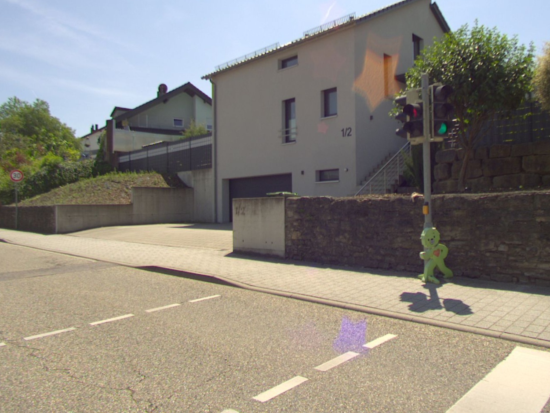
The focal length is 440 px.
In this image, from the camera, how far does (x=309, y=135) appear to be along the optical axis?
17628 mm

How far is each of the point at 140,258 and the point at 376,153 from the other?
9787 millimetres

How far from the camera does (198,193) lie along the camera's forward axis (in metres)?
23.9

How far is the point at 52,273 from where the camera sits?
32.5 feet

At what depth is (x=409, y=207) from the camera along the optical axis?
7.63m

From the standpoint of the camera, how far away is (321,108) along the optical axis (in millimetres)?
17264

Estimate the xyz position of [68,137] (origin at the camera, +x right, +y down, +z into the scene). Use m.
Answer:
(-25.52, -8.43, 56.98)

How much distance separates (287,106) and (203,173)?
6744 millimetres

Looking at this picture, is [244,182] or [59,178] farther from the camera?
[59,178]

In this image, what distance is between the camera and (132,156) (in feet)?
98.1

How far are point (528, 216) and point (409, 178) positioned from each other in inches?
352

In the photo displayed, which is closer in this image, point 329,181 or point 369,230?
point 369,230

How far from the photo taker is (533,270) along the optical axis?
6.04 m

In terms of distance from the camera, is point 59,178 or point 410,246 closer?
point 410,246

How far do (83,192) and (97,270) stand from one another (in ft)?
50.7

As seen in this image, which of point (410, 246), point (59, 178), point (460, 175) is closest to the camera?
point (410, 246)

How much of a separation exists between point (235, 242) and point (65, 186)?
67.8ft

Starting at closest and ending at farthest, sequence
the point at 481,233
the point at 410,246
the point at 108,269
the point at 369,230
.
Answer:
the point at 481,233 < the point at 410,246 < the point at 369,230 < the point at 108,269

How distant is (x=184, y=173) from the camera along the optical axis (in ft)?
81.7

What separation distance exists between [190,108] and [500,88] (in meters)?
39.8

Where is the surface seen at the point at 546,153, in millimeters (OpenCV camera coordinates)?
(6696, -1262, 10236)

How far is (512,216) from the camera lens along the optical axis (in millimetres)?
6315

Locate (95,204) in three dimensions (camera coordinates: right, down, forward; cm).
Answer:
(-855, -9, 2192)
